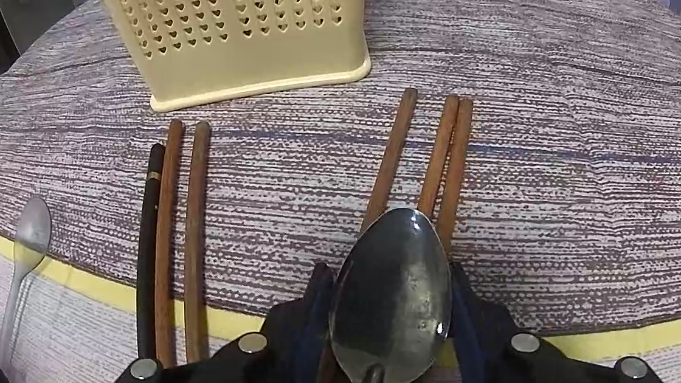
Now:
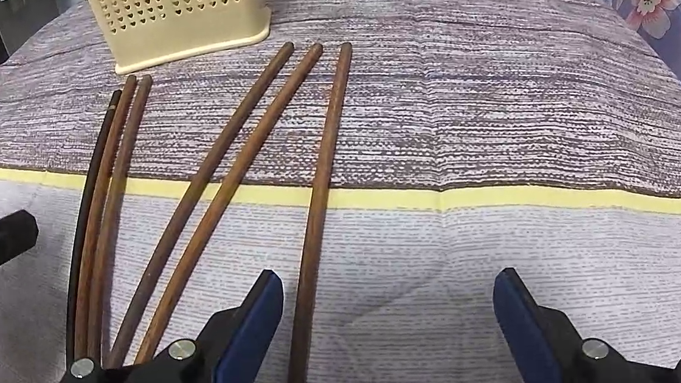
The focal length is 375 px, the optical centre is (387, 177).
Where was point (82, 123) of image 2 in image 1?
[112, 189]
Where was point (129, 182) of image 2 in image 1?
[212, 314]
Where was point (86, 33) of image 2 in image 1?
[105, 39]
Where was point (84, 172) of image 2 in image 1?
[129, 282]
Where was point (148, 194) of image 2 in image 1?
hidden
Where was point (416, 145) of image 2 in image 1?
[607, 265]
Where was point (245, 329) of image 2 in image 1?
on the gripper
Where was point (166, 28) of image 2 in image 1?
[228, 54]
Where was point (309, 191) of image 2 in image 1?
hidden
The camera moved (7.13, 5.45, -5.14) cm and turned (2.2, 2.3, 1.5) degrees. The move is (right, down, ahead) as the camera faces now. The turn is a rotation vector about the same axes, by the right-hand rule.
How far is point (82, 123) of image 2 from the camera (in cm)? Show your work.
Match in image 1: (112, 189)
Lens distortion: too large to triangulate
Depth by eye ≈ 19.8 cm
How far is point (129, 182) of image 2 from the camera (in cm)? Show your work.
Match in image 1: (212, 314)
Lens distortion: too large to triangulate
Depth by eye ≈ 16.6 cm
